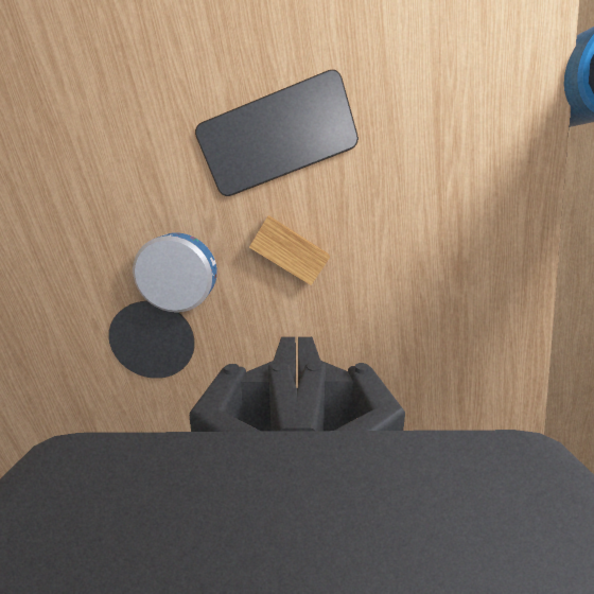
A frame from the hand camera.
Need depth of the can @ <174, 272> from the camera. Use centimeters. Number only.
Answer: 36.0
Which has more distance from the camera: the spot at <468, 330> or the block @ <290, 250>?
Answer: spot at <468, 330>
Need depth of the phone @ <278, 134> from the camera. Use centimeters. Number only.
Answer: 34.4
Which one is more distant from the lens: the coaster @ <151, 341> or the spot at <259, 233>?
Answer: coaster @ <151, 341>
